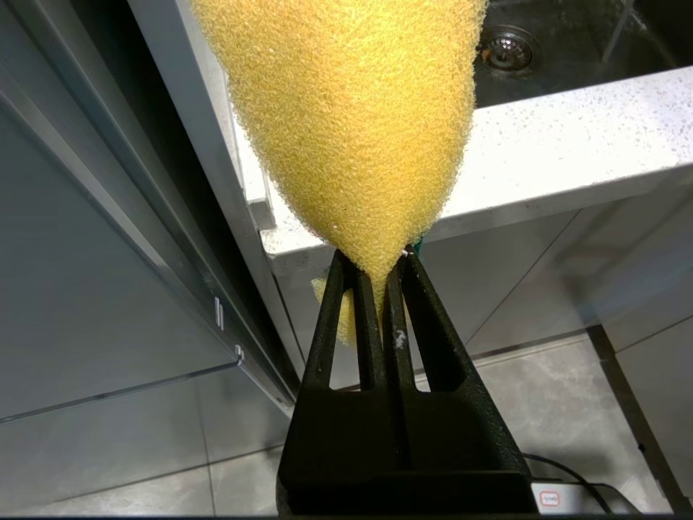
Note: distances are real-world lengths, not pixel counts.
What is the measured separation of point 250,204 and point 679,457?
109.8 cm

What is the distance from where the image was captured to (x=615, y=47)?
2.500ft

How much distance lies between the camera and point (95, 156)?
0.678 feet

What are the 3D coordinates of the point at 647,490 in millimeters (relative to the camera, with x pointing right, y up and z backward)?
(685, -523, -1065)

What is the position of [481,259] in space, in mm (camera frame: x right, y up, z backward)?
(152, 0, -533)

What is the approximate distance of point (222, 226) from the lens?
1.212ft

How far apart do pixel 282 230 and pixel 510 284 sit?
0.403 m

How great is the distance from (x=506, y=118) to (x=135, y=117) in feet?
1.048

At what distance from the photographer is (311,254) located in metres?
0.364

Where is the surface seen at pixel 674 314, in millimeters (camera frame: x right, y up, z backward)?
(611, -102, -880)

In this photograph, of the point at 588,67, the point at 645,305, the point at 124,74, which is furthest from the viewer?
the point at 645,305

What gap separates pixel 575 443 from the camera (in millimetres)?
1119

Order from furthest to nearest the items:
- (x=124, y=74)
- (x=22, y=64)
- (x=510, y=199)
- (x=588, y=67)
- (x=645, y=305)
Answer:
(x=645, y=305) → (x=588, y=67) → (x=510, y=199) → (x=124, y=74) → (x=22, y=64)

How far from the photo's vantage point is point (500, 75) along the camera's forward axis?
739 millimetres

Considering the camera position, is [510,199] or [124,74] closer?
[124,74]

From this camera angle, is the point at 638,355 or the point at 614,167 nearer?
the point at 614,167

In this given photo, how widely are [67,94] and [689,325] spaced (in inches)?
39.76

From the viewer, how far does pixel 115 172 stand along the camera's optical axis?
0.224 m

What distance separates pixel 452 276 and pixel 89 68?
1.482 ft

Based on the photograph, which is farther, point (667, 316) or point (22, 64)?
point (667, 316)

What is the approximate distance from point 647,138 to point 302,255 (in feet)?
1.043

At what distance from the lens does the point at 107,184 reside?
21.4 centimetres

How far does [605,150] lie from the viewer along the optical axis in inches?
16.08
